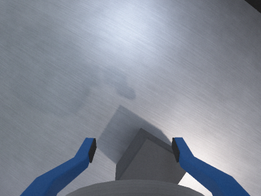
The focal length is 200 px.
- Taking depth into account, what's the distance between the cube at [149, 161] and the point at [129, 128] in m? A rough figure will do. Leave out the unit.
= 0.06
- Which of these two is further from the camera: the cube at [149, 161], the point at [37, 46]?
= point at [37, 46]
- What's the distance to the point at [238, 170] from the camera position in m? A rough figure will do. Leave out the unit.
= 0.24
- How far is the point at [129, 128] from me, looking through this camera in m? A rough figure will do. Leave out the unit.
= 0.23
